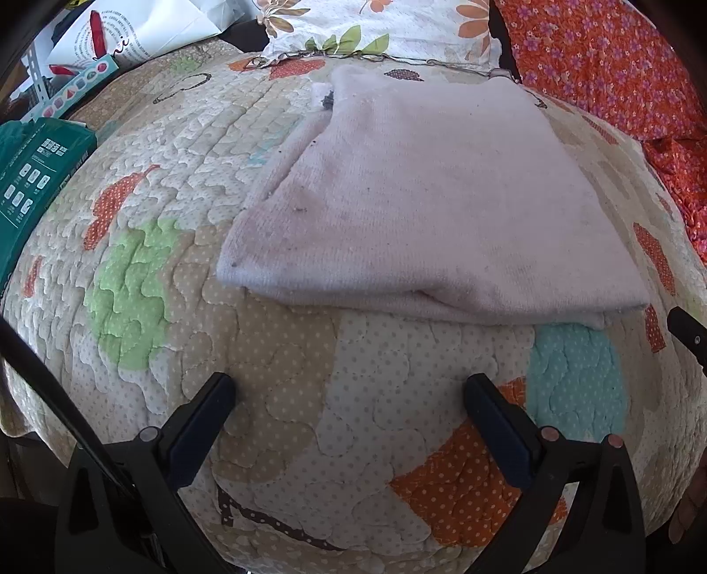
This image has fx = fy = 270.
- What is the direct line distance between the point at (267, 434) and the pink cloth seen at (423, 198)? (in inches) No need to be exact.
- 5 in or so.
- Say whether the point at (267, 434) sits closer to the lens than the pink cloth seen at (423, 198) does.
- Yes
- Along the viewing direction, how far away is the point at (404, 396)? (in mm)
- Roughly 101 mm from the viewpoint.
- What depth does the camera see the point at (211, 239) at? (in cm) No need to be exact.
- Approximately 14 cm.
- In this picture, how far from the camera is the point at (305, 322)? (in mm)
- Looks like 114 mm.
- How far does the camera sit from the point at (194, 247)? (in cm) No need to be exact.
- That's 13 cm.
